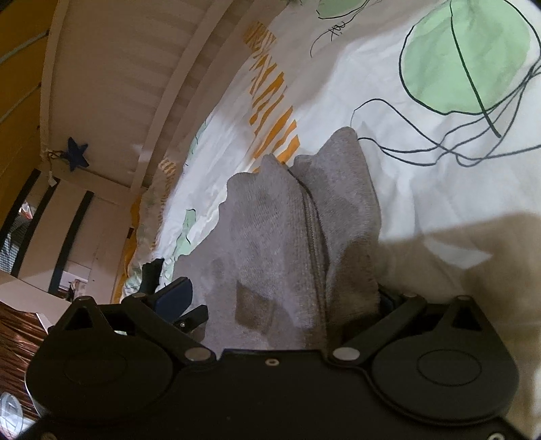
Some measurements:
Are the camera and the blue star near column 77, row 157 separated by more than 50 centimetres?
Yes
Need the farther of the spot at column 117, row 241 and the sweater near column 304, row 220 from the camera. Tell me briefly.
The more distant is the spot at column 117, row 241.
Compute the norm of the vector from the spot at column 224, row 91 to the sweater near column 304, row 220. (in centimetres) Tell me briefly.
Roughly 75.8 centimetres.
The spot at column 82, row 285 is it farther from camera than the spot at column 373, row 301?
Yes
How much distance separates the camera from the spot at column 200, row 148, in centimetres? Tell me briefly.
Roughly 67.4 centimetres.
